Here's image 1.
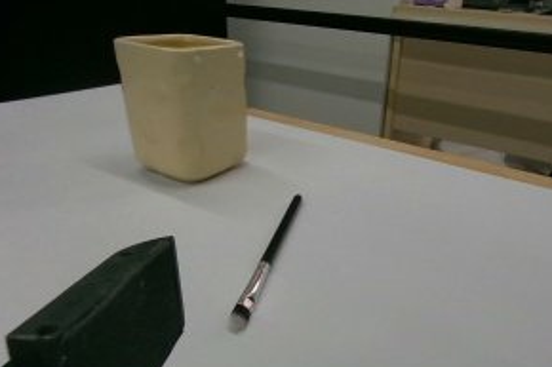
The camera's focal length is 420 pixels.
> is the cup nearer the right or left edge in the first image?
left
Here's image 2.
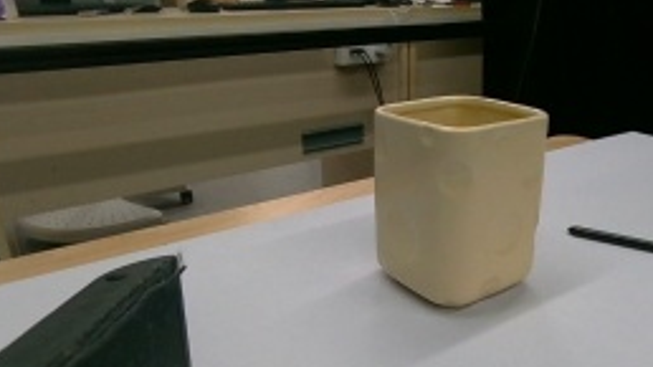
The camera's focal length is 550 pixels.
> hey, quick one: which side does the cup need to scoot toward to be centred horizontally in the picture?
left
